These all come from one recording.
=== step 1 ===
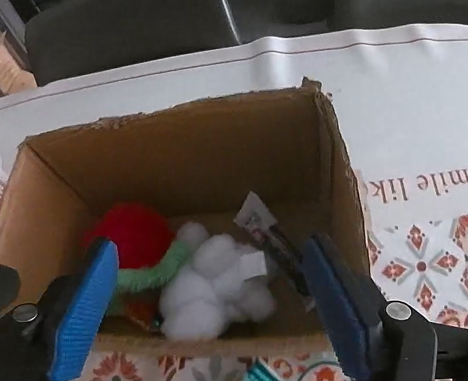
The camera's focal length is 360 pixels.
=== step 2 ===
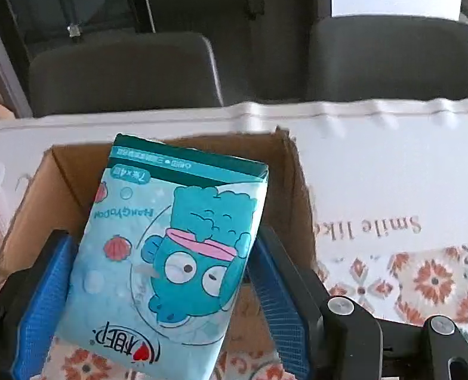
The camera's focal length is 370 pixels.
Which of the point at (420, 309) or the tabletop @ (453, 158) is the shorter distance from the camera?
point at (420, 309)
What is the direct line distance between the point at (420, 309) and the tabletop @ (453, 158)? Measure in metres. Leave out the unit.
0.254
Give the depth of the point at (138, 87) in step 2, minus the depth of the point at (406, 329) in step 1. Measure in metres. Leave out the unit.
0.533
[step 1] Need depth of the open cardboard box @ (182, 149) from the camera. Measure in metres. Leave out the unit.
0.258
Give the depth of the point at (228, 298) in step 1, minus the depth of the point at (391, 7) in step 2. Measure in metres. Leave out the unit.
-0.972
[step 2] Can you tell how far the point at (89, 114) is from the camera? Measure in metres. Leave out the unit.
0.633
